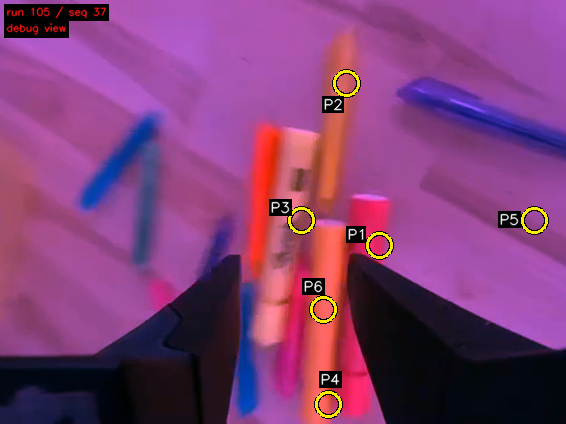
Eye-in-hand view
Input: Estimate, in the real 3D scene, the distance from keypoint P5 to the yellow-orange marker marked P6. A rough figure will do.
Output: 106 mm
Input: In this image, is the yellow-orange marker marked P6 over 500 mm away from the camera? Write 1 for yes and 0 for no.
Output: 0
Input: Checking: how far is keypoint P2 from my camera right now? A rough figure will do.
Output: 187 mm
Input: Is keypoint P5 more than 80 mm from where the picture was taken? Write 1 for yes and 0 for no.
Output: 1
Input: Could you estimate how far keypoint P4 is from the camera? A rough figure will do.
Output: 213 mm
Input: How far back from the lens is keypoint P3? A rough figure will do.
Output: 206 mm
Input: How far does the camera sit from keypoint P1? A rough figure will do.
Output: 197 mm
